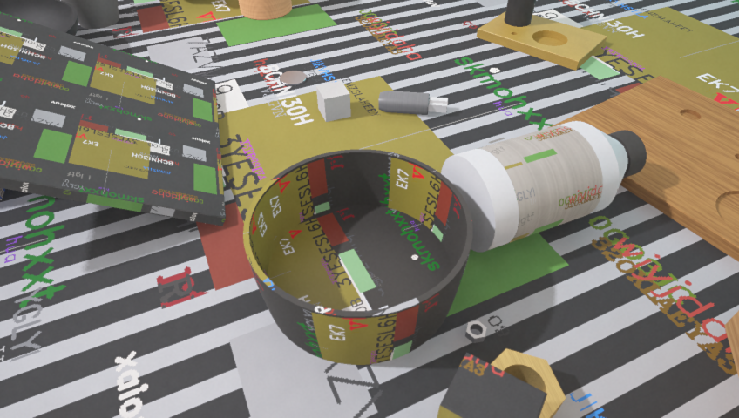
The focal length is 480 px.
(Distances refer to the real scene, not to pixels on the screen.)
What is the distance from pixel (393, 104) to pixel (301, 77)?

around 10.1 cm

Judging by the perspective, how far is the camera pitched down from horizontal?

around 45 deg

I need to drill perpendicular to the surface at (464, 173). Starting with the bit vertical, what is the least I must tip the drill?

around 90 deg

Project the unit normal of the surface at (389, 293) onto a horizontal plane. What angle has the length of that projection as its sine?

around 0 deg

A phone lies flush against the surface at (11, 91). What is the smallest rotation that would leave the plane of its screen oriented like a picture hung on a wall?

around 60 deg

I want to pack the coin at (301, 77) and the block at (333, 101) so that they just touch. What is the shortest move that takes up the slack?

around 4.3 cm

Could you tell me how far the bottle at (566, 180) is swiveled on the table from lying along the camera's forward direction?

around 67 deg

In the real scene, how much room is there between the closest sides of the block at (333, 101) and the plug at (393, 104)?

around 2.3 cm

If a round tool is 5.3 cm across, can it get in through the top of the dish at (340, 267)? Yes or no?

yes

